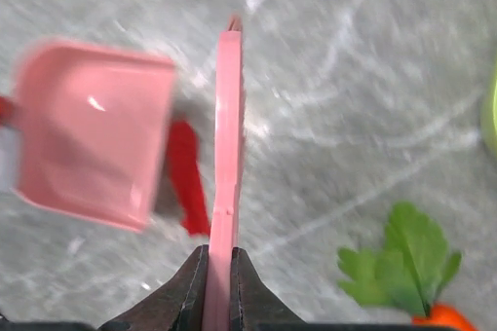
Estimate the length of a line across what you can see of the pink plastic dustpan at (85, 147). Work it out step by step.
Real size ≈ 14.8 cm
Opposite edges: (75, 215), (101, 48)
Apparent size = √((101 - 75)² + (215 - 48)²) = 169 px
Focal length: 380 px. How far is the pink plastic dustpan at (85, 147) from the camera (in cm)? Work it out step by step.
Distance = focal length × real size / apparent size = 380 × 14.8 / 169 = 33.3 cm
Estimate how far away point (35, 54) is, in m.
0.313
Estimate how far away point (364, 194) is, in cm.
34.8
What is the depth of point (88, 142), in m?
0.351
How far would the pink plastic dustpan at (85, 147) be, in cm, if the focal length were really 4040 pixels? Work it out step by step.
Distance = focal length × real size / apparent size = 4040 × 14.8 / 169 = 353.8 cm
